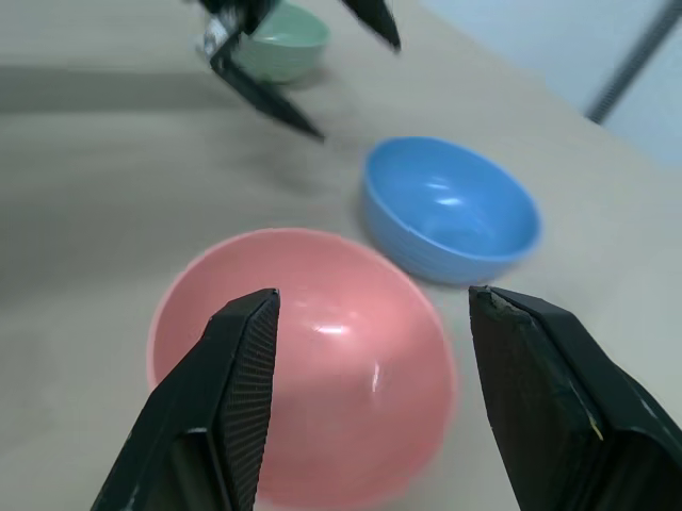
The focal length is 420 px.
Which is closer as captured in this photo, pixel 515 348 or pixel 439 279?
pixel 515 348

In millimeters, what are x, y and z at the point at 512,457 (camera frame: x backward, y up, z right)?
(-74, -36, 31)

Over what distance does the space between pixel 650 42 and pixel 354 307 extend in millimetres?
769

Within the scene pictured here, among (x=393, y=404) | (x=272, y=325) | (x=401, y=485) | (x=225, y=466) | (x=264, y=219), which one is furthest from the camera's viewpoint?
(x=264, y=219)

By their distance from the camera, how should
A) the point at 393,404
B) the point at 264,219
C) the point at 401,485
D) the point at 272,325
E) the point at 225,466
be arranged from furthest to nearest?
the point at 264,219
the point at 393,404
the point at 401,485
the point at 272,325
the point at 225,466

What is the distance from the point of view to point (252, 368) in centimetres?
7.5

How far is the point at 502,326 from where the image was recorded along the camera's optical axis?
0.079 metres

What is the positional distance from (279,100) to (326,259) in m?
0.101

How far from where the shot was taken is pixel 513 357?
0.242 ft

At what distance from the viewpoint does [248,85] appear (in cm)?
24.9

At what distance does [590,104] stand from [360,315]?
75.4 cm

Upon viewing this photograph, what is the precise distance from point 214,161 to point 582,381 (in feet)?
0.992

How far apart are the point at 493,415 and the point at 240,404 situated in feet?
0.164

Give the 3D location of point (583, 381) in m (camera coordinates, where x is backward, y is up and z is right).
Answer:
(-0.061, -0.019, 0.036)

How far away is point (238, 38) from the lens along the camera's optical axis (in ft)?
0.816

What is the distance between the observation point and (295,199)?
0.313 m

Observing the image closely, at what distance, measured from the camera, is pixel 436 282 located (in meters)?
0.282

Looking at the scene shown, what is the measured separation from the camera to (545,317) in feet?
0.243

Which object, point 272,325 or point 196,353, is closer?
point 196,353

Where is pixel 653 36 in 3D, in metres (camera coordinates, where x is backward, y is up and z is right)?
(-0.675, 0.355, 0.516)

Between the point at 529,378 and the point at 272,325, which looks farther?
the point at 272,325

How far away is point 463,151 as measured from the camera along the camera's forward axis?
333mm

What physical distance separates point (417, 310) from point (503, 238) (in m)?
0.131
